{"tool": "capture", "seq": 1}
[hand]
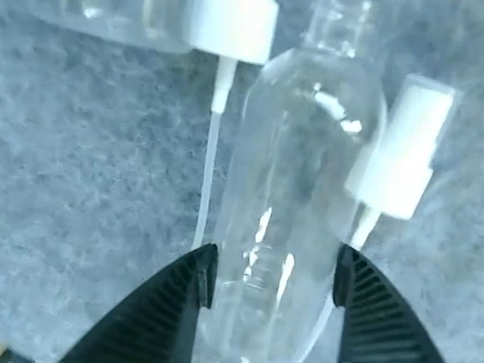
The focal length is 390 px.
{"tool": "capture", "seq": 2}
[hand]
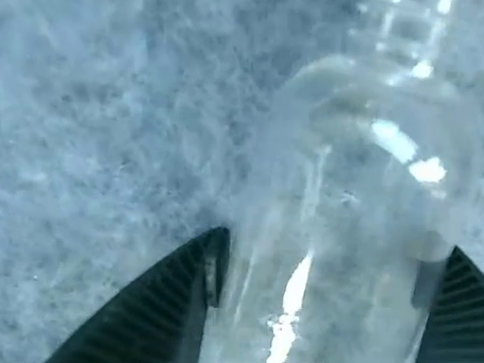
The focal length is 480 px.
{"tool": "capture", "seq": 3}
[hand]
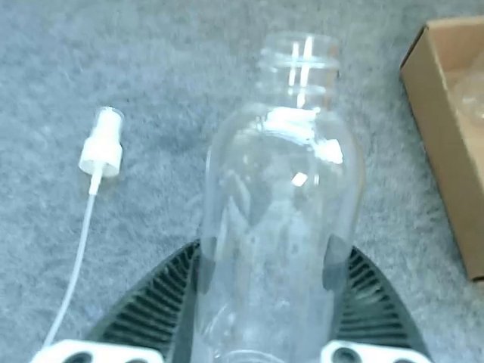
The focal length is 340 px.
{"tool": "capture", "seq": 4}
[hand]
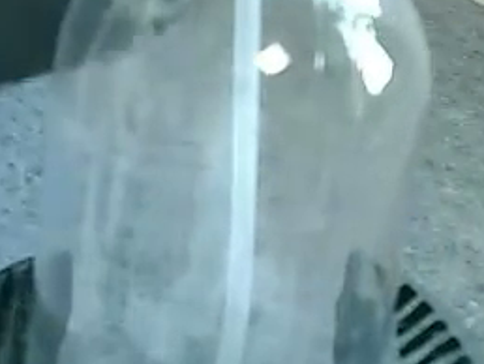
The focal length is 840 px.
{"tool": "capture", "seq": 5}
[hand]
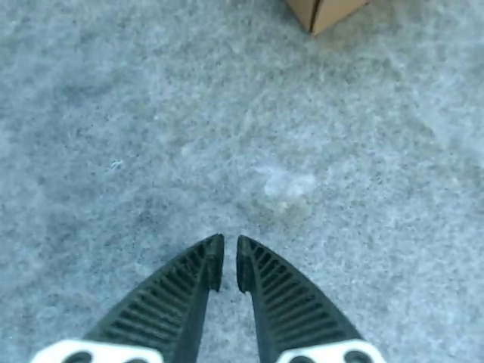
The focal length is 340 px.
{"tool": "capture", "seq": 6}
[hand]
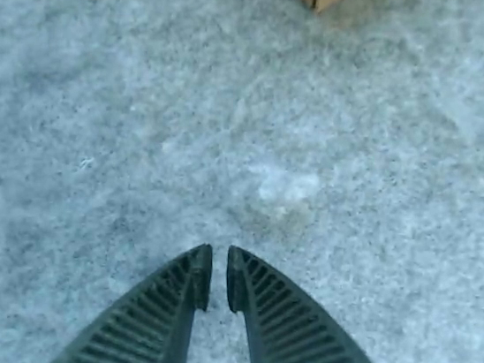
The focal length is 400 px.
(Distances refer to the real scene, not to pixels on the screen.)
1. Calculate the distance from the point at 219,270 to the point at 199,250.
About 2.1 centimetres
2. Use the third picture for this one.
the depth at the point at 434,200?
About 20.8 centimetres
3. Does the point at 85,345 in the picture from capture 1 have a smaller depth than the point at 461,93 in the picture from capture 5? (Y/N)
Y
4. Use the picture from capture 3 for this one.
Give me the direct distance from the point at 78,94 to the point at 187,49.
About 8.5 centimetres
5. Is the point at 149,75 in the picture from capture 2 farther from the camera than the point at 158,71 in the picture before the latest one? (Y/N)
N
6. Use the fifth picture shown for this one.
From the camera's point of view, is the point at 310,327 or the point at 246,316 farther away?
The point at 246,316
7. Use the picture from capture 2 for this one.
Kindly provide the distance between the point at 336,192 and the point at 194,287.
About 3.7 centimetres
